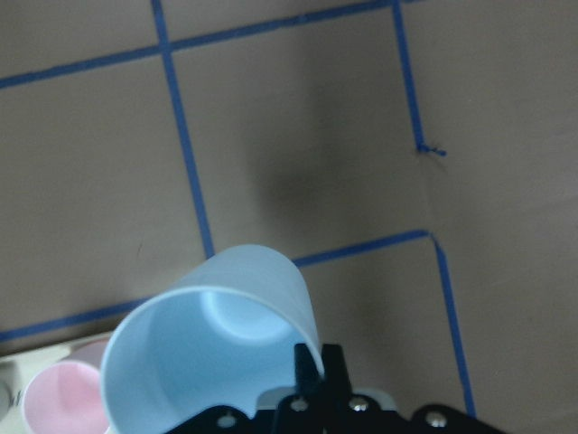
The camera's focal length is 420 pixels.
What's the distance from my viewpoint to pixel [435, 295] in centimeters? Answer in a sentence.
Its depth is about 45 cm.
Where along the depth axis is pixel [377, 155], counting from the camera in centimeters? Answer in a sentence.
It's roughly 44 cm from the lens.
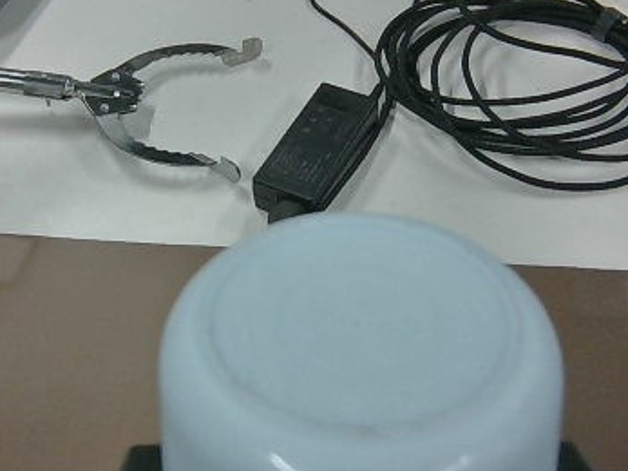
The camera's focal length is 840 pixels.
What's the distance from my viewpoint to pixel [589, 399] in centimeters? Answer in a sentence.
Its depth is about 39 cm.
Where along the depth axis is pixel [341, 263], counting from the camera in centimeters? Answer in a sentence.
It's roughly 13 cm from the lens.
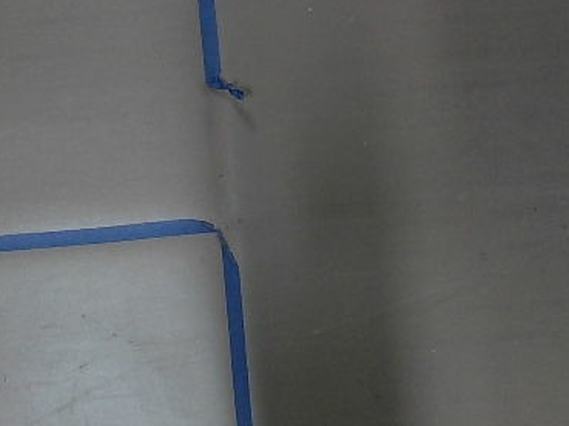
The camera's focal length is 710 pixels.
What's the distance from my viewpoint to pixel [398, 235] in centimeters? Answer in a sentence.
Its depth is about 46 cm.
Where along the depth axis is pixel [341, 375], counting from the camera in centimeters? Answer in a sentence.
It's roughly 46 cm from the lens.
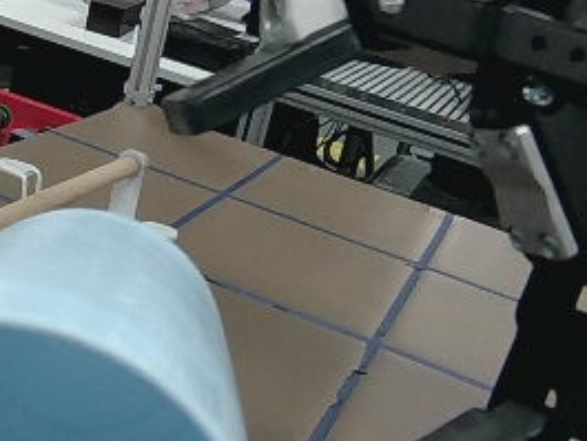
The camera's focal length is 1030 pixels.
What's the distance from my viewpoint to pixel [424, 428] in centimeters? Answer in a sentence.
Its depth is about 82 cm.
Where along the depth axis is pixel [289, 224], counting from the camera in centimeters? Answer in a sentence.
It's roughly 117 cm from the lens.
